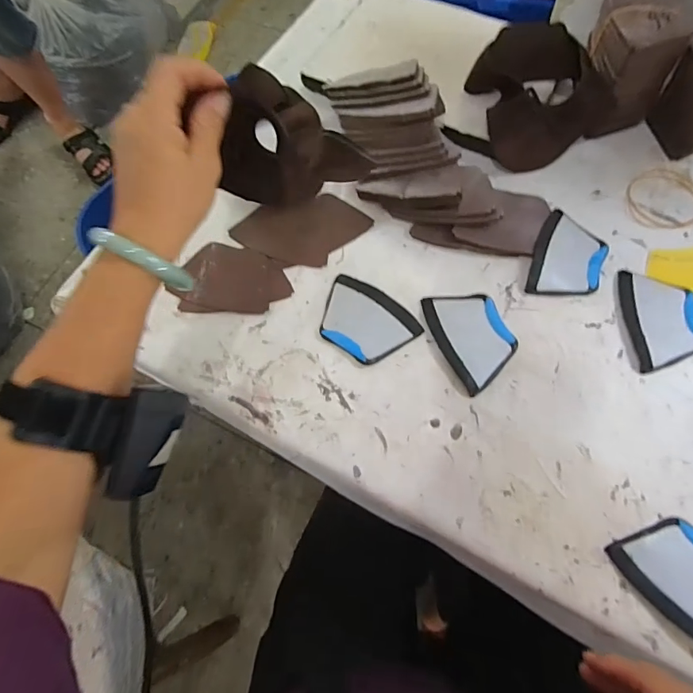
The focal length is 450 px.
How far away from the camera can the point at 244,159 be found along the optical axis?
14.74 inches

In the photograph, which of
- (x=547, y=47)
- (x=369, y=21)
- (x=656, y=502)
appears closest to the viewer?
(x=656, y=502)

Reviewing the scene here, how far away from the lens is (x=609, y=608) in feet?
1.187

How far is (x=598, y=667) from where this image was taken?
31.6cm

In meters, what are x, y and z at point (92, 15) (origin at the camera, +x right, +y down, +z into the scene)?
(-0.755, -0.992, 1.314)

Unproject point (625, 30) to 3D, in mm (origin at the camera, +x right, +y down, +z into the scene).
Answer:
(280, -317, 419)

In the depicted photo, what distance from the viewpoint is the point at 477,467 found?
0.408 metres

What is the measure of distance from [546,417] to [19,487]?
39.9 cm

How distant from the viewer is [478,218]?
45.7 centimetres

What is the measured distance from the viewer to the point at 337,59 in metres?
0.564

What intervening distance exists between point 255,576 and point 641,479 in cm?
89.5

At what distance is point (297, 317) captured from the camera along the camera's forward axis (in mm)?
475

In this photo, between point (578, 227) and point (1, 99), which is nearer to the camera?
point (578, 227)

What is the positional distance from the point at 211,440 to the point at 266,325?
74.3 centimetres

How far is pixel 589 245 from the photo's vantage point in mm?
463

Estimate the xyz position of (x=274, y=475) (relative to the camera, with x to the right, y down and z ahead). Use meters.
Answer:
(-0.172, 0.309, 1.119)

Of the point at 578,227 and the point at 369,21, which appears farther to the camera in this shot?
the point at 369,21

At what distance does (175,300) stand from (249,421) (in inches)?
6.21

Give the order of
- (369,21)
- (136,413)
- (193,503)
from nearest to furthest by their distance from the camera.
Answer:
(136,413) < (369,21) < (193,503)

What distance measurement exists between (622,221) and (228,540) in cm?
101.7

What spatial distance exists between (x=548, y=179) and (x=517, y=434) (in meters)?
0.295

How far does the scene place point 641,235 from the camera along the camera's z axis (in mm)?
466

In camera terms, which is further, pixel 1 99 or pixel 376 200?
pixel 1 99
